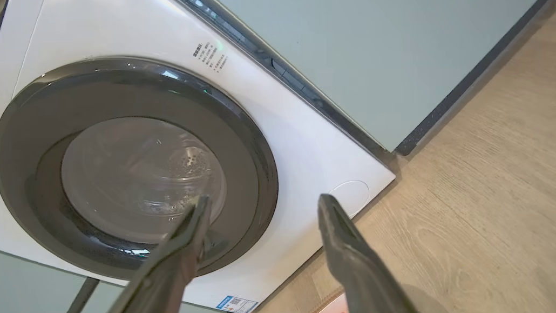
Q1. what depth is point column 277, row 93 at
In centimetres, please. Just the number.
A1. 48.2

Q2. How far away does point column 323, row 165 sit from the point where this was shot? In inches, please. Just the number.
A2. 22.8

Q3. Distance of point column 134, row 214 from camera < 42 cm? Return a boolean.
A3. false

